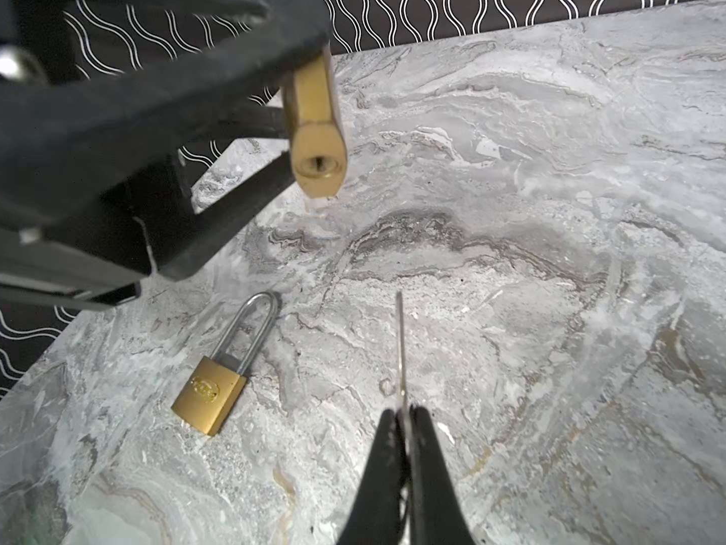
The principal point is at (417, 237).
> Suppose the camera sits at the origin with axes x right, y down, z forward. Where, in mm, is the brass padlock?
-25, -25, 95
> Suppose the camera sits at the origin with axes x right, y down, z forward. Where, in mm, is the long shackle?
-160, 124, 280
